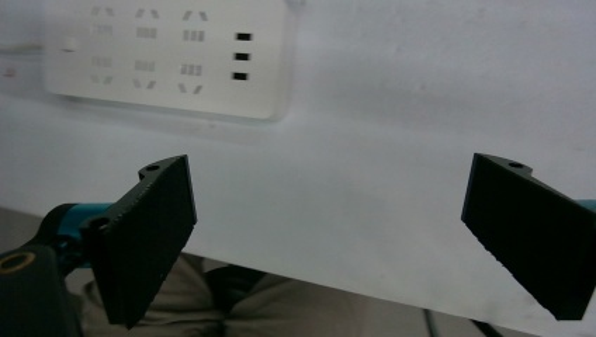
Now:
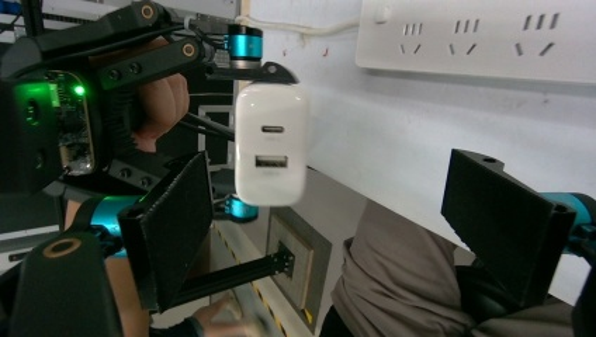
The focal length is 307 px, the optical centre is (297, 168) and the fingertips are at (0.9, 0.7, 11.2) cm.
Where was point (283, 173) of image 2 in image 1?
out of view
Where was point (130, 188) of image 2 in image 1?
out of view
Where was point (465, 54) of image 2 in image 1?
[147, 88]
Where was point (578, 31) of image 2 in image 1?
[212, 79]
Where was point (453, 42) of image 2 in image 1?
[137, 78]
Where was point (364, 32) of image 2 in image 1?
[51, 58]
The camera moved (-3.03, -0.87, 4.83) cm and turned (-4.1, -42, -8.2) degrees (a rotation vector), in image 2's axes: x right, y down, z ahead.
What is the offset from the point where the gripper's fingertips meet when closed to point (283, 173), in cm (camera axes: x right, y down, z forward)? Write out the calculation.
In image 1: out of view, so can't triangulate
Estimated depth ≈ 12.0 cm
Right of the camera = (x - centre x) * depth / focal length = (283 - 297) * 12.0 / 307 = -0.5 cm
Down from the camera = (y - centre y) * depth / focal length = (173 - 168) * 12.0 / 307 = 0.2 cm
Offset = (right, down, depth) - fingertips = (-0.5, 0.2, 12.0) - (0.9, 0.7, 11.2) = (-1.4, -0.5, 0.8) cm
If I closed now, would that point be between the fingertips? maybe
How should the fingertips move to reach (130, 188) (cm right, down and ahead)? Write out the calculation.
In image 1: out of view, so can't triangulate
Estimated depth ≈ 15.9 cm
Right of the camera ≈ -8.8 cm
Down from the camera ≈ 1.1 cm
Offset = (right, down, depth) - fingertips = (-8.8, 1.1, 15.9) - (0.9, 0.7, 11.2) = (-9.7, 0.4, 4.7) cm
If I closed now, would that point be between the fingertips? no
